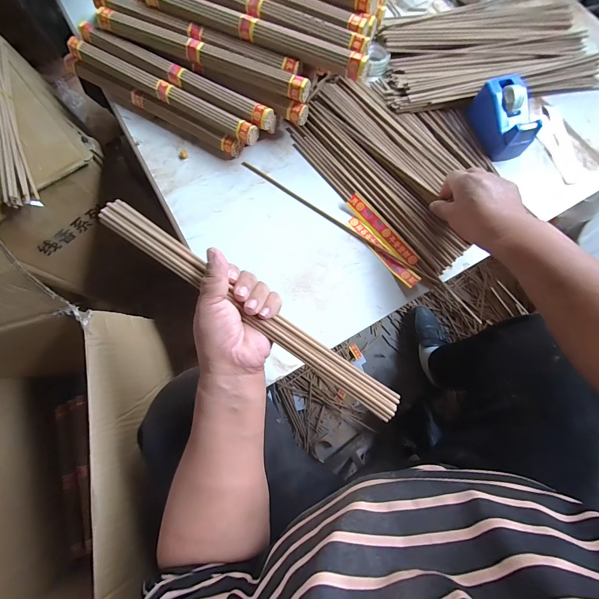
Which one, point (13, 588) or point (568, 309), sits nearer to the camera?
point (568, 309)

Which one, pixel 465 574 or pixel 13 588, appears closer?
pixel 465 574

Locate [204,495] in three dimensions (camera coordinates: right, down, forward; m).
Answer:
(-0.080, 0.163, 0.245)

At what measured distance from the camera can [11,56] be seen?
53.4cm

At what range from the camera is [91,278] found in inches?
27.26

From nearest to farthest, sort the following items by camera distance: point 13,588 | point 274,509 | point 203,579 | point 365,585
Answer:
point 365,585
point 203,579
point 274,509
point 13,588

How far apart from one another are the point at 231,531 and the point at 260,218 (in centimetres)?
34.6

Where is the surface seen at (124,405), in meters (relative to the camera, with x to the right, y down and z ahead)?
(-0.232, 0.140, 0.390)

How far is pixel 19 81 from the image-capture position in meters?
0.51

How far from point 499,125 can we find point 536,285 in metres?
0.26

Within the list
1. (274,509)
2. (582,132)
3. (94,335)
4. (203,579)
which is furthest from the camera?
(582,132)

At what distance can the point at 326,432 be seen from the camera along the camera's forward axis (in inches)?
28.84

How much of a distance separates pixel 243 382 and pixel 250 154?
339 mm

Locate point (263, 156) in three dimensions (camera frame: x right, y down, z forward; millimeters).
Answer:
(-53, -212, 433)

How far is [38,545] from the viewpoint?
0.55 m

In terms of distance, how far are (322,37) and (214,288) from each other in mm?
357

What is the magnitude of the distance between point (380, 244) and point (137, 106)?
16.54 inches

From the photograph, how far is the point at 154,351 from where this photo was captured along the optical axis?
463 mm

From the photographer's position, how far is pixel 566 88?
0.45 meters

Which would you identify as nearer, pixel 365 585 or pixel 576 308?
pixel 365 585

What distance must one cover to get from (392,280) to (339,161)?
0.19m

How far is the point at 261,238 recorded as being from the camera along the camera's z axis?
0.40m

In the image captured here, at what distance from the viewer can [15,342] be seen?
1.847ft
